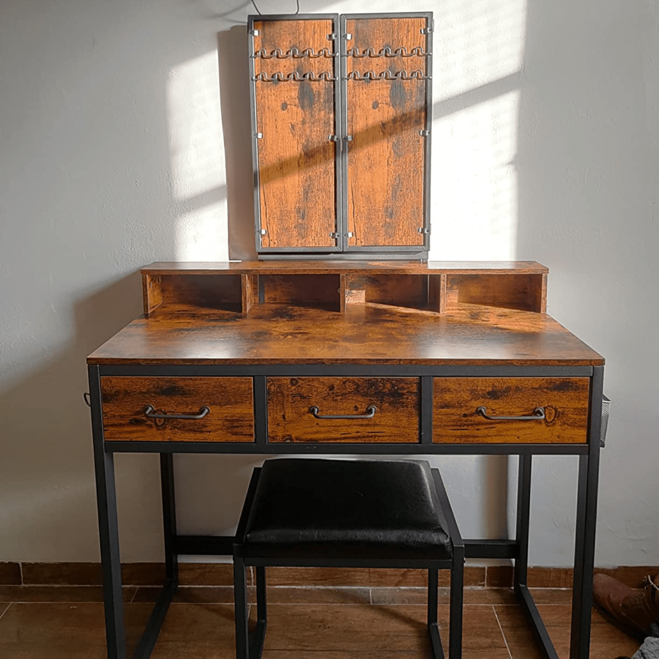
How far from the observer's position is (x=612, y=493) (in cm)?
247

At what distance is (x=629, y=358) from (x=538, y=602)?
2.67 feet

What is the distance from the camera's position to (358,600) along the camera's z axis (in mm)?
2455

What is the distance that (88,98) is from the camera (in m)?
2.27

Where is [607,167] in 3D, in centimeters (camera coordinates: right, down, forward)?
(80, -47, 226)

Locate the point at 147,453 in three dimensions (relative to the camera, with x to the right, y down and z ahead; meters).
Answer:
(-0.57, 0.39, 2.46)

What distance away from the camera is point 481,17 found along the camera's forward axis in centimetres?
220

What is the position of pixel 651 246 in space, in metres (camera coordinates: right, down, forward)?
(0.95, -0.24, 2.30)

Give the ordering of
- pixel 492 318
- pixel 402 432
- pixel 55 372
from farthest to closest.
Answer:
pixel 55 372 → pixel 492 318 → pixel 402 432

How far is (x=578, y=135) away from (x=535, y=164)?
0.14 metres

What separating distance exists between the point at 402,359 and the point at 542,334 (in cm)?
42

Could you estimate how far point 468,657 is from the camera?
2.19 meters

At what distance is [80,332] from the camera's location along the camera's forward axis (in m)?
2.41

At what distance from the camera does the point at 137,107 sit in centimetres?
228

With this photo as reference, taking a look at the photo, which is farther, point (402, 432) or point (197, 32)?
point (197, 32)

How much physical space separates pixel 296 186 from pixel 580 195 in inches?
32.5

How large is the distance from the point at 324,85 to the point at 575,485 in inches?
57.0

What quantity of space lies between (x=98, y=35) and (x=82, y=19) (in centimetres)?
6

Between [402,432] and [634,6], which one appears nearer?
[402,432]

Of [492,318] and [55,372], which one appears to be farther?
[55,372]

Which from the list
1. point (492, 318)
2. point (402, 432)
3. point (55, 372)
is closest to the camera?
point (402, 432)

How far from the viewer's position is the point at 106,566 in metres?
1.86

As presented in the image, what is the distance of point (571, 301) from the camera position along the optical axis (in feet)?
7.68
